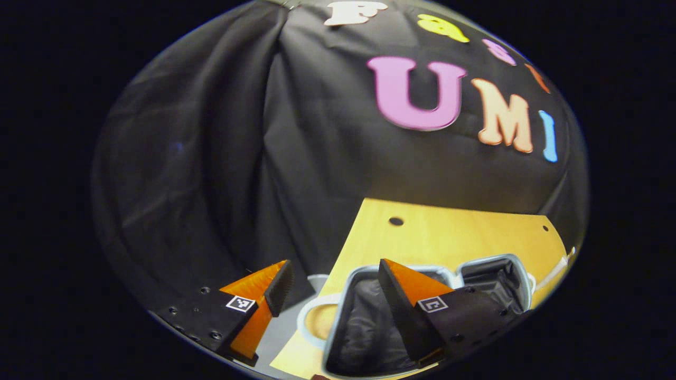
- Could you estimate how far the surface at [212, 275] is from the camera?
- Approximately 41 cm
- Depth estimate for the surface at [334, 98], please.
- Approximately 51 cm
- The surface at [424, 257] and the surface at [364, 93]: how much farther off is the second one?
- Approximately 8 cm
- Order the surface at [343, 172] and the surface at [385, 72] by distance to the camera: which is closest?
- The surface at [385, 72]
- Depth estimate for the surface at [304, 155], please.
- Approximately 64 cm
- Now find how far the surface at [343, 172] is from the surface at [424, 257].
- Approximately 45 cm
